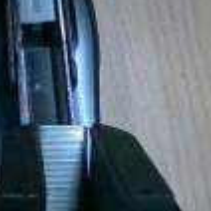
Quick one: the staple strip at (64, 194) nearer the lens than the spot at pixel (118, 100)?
Yep

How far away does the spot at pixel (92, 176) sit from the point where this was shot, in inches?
3.9 in

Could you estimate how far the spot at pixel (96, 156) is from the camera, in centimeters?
9.6 cm

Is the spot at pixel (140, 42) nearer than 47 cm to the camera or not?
Yep

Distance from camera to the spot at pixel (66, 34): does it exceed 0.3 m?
Nope

